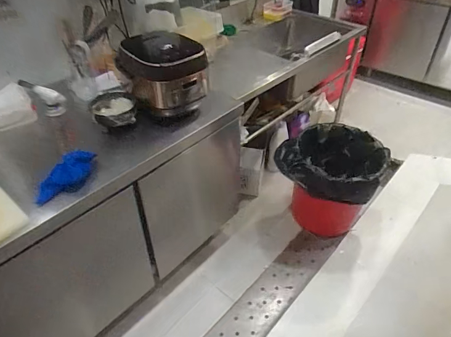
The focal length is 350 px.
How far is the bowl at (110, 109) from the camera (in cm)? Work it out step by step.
Edges: (90, 109), (137, 109)
True size ~ 17.8 cm
Size in the image = 137 - 90 = 47 px
Distance = focal length * true size / size in the image = 350 * 17.8 / 47 = 132.6 cm
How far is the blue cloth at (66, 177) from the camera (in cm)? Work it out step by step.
Edges: (87, 150), (40, 206)
True size ~ 22.8 cm
Size in the image = sqrt((87 - 40)**2 + (206 - 150)**2) = 73 px
Distance = focal length * true size / size in the image = 350 * 22.8 / 73 = 109.3 cm
